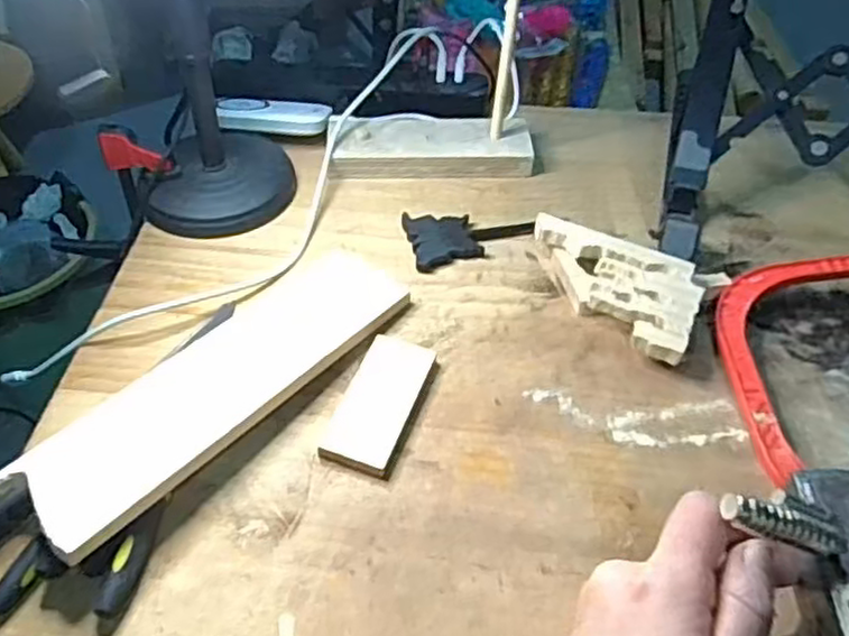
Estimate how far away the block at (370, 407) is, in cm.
40.3
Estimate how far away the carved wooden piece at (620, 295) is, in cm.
44.9
